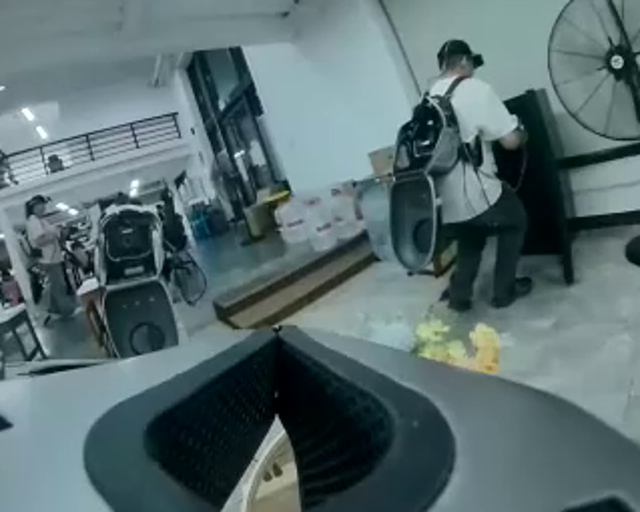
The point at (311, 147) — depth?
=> Around 3666 mm
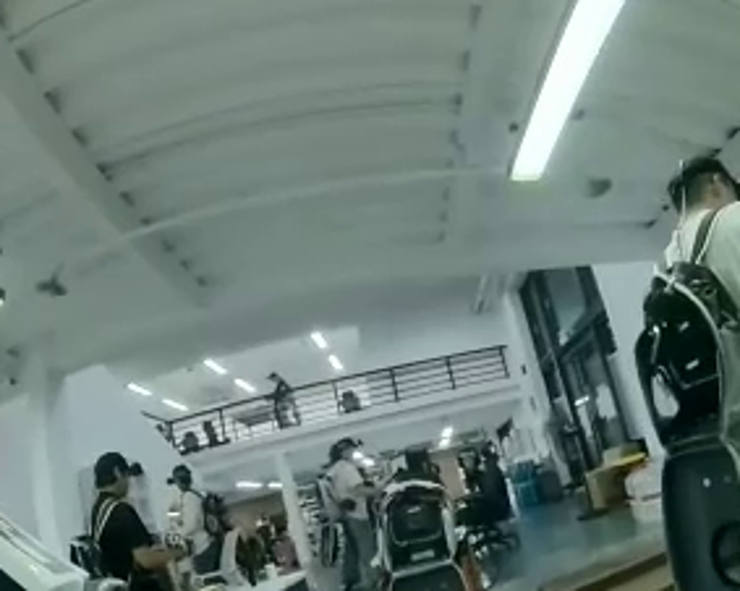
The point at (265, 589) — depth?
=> Around 2048 mm
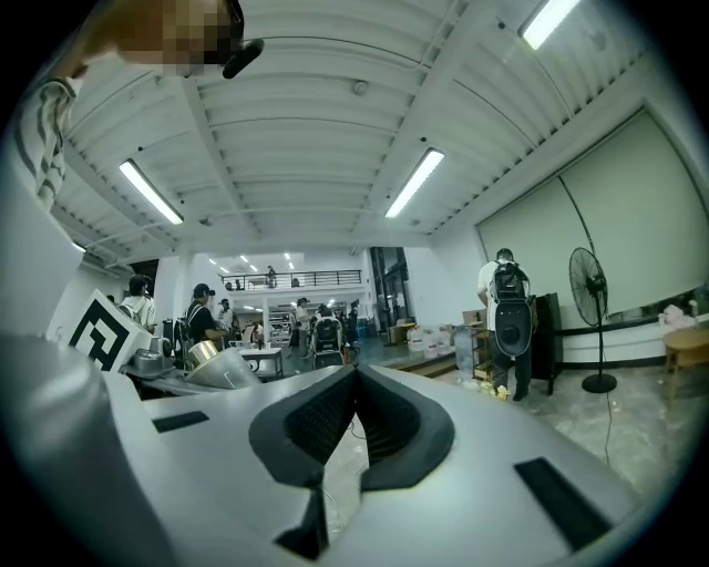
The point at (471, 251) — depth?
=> Around 2721 mm
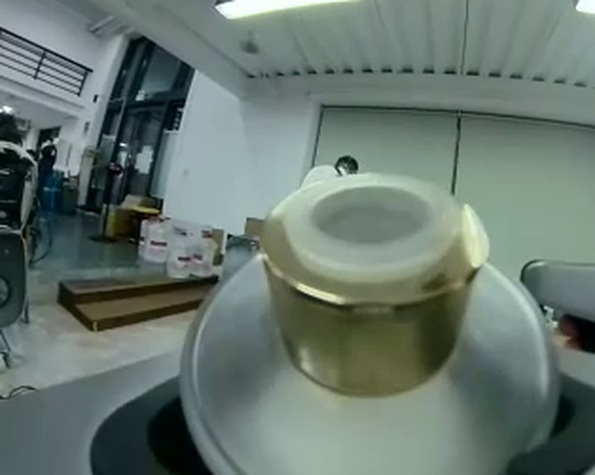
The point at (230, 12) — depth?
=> Around 1738 mm
